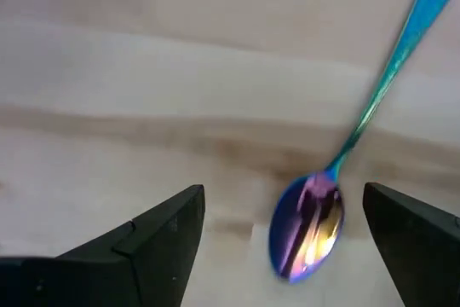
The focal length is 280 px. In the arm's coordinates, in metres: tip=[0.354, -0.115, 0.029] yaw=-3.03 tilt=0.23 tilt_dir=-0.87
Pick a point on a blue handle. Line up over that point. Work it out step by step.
Blue handle: pixel (384, 83)
Spot straight below the gripper: (294, 170)
Offset right in the picture: about 0.046 m
Offset up in the picture: about 0.047 m
Picture right, in the arm's axes = (cos(yaw), sin(yaw)) = (cos(-3.03), sin(-3.03)) = (-0.994, -0.111)
Picture up, in the arm's axes = (-sin(yaw), cos(yaw)) = (0.111, -0.994)
Move = offset right * picture right + offset up * picture up = 0.046 * (-0.994, -0.111) + 0.047 * (0.111, -0.994) = (-0.041, -0.052) m
Goal = tip + move = (0.354, -0.115) + (-0.041, -0.052) = (0.313, -0.167) m
Length of the move = sqrt((-0.041)^2 + (-0.052)^2) = 0.066 m
Lined up already (within 0.02 m)? 0.066 >= 0.02, so no
